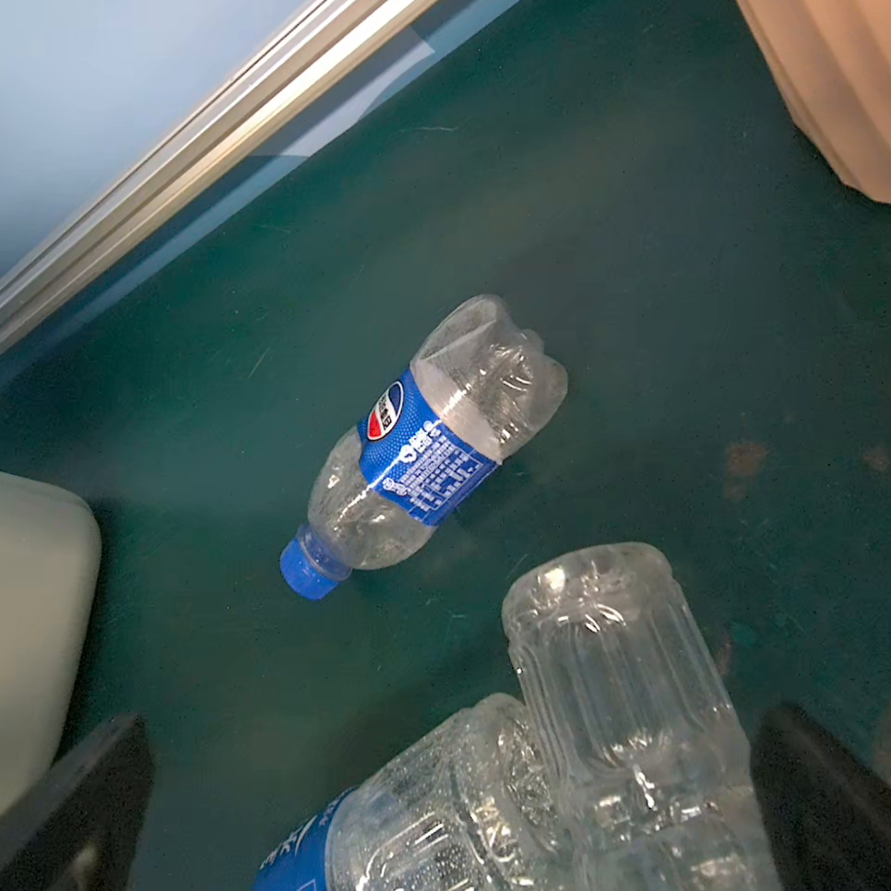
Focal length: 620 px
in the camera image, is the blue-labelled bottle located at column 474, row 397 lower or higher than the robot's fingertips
In the camera image, the blue-labelled bottle located at column 474, row 397 appears higher than the robot's fingertips.

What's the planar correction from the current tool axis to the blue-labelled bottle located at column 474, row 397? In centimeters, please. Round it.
To line the gripper up with the blue-labelled bottle located at column 474, row 397 in its own frame, it should move 2cm to the right and 3cm down.

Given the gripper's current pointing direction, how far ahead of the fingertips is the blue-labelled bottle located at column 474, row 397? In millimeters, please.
161mm.

